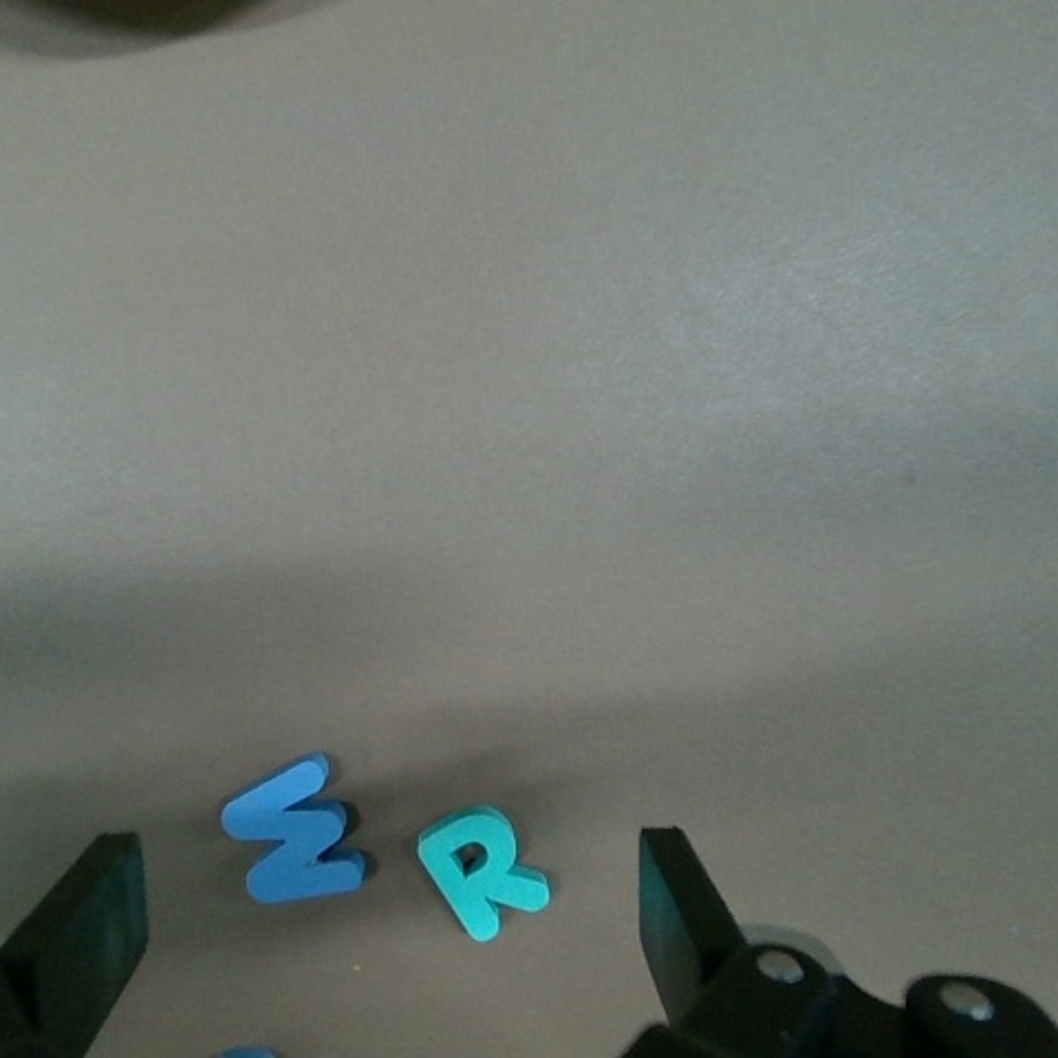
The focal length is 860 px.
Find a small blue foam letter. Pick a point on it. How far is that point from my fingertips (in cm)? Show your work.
Where the fingertips would meet: at (394, 843), depth ≈ 16.4 cm
Small blue foam letter: at (486, 882), depth ≈ 23.6 cm
Ahead = object depth − fingertip depth = 23.6 − 16.4 = 7.2 cm
Right of the fingertips ≈ 2.1 cm
Down from the fingertips ≈ 3.7 cm
Distance = √(ahead² + right² + down²) = √(7.2² + 2.1² + 3.7²) = 8.4 cm
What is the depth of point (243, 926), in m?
0.245
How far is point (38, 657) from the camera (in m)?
0.241
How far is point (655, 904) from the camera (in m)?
0.136
